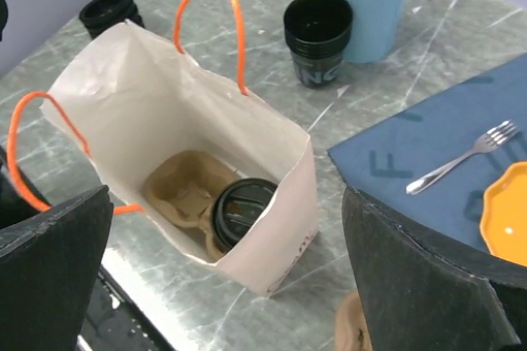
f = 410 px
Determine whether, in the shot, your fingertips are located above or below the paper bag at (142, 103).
Below
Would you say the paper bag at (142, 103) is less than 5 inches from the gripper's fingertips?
No
